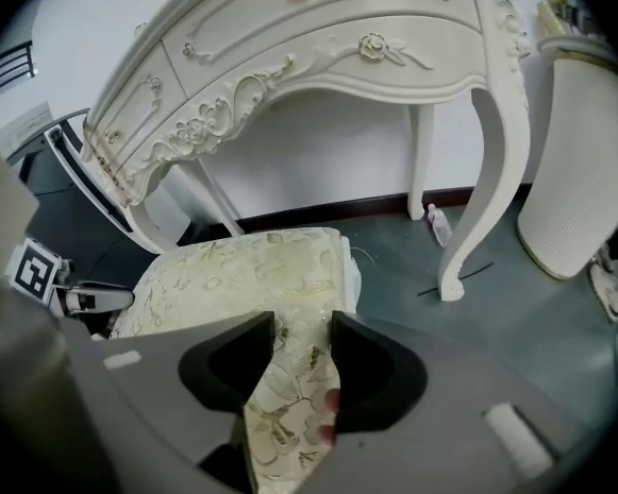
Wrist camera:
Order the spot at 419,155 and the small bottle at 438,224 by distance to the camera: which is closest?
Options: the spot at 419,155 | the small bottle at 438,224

the spot at 419,155

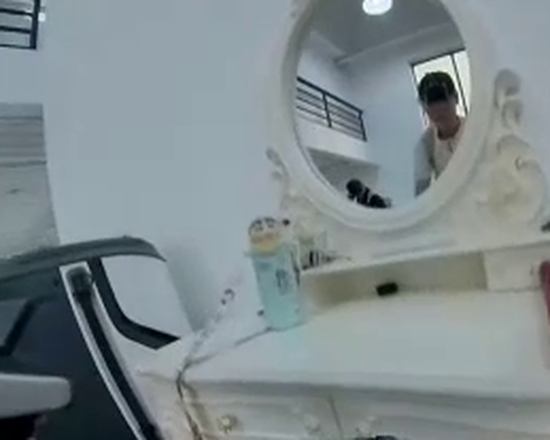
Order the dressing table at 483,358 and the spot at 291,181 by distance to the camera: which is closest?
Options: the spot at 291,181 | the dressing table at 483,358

the dressing table at 483,358

